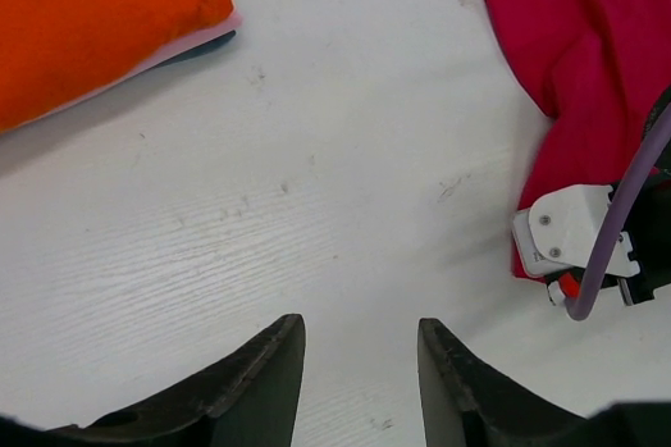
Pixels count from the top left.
Is the red cloth @ <590, 27> left of the robot's gripper in this frame? Reply YES or NO. NO
Going by the image alone, is the red cloth @ <590, 27> on the right or the left of the orange cloth @ <67, 23>? Right
quick depth q: does the red cloth @ <590, 27> need to go farther from the cam or closer to the cam to get to the orange cloth @ <67, 23>? Closer
